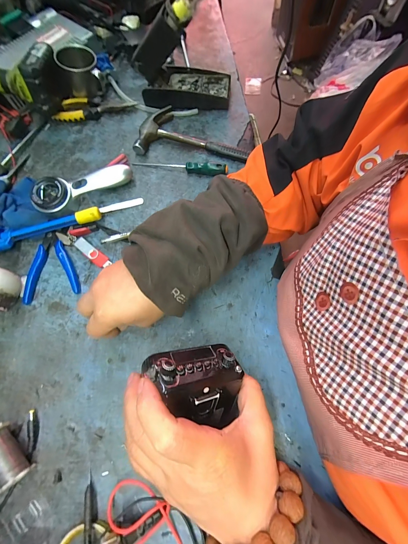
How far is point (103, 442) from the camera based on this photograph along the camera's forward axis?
306mm

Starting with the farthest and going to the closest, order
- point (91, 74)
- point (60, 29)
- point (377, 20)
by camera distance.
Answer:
point (377, 20), point (60, 29), point (91, 74)

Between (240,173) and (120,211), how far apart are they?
8.05 inches

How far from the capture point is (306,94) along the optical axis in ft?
5.338

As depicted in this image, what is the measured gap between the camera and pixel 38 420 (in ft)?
1.038

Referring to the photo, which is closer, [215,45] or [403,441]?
[403,441]

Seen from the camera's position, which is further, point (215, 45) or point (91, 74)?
point (215, 45)

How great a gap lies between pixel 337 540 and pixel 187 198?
1.376 feet

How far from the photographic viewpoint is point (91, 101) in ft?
1.600

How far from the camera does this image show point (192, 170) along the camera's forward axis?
0.427 m

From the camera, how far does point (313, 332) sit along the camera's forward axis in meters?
0.224

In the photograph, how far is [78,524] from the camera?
0.277 meters

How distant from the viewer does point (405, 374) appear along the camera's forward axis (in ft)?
0.519

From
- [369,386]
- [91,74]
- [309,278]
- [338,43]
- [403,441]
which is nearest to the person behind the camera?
[403,441]

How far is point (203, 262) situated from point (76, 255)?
230 millimetres

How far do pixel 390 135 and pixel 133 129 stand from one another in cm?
41.8

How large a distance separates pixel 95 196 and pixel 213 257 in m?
0.265

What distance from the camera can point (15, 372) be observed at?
1.107ft

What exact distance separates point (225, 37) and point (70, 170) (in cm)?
45.9

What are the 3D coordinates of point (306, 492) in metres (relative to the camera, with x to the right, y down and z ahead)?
(0.085, 0.182, 0.208)

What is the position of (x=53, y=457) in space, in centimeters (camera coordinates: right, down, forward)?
(-18.2, 22.4, 30.3)

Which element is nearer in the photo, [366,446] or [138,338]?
[366,446]

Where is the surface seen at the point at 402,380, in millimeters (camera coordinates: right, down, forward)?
(126, 68, 159)
